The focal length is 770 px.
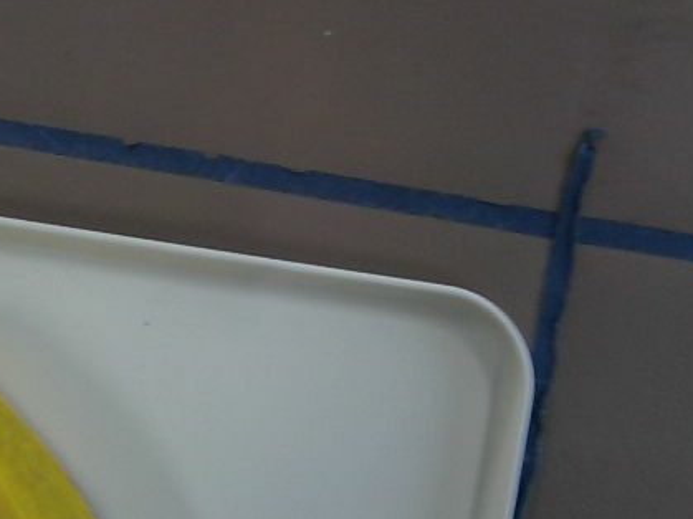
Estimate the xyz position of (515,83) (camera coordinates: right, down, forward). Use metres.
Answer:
(0.062, -0.065, 0.289)

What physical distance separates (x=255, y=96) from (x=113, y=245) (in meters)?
0.08

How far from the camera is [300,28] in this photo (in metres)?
0.29

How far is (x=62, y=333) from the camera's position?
27.8cm

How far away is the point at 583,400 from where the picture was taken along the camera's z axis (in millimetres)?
285

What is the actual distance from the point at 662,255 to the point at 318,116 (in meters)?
0.14

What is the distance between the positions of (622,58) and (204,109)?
0.16m

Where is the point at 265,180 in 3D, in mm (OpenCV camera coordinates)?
(-30, -29, 284)

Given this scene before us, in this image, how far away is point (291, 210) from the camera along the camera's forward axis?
0.28 m

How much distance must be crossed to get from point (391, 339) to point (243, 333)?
0.05 meters

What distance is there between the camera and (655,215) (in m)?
0.29

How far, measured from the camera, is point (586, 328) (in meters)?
0.29

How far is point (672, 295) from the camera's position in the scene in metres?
0.29

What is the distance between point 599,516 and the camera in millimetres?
283

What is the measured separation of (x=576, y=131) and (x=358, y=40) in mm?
87

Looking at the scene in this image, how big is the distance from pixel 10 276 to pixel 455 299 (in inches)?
6.42

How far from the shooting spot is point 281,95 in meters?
0.29

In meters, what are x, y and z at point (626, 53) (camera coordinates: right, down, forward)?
(0.103, -0.076, 0.291)
